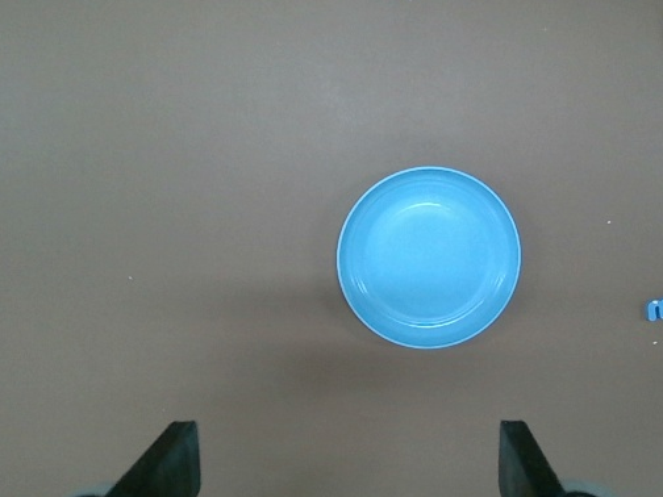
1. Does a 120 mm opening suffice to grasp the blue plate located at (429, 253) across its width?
No.
